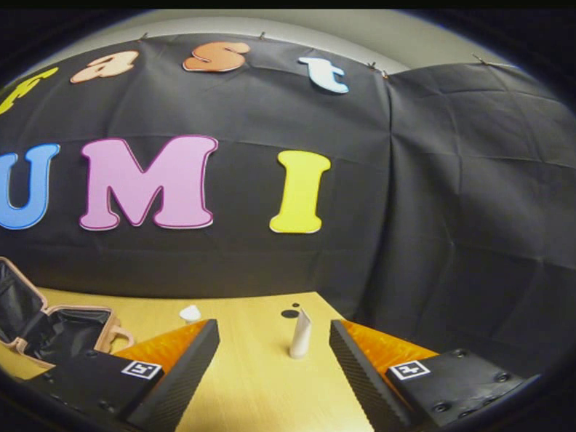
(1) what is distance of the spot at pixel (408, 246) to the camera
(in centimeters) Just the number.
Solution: 66.7
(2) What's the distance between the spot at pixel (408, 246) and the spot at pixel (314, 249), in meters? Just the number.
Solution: 0.338
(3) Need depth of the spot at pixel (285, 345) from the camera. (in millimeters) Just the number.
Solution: 418
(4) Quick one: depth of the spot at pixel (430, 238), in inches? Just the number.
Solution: 24.0
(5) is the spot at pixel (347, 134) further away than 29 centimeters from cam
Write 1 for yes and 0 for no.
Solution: 1
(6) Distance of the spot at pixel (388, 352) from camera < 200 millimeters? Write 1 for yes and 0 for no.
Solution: 1
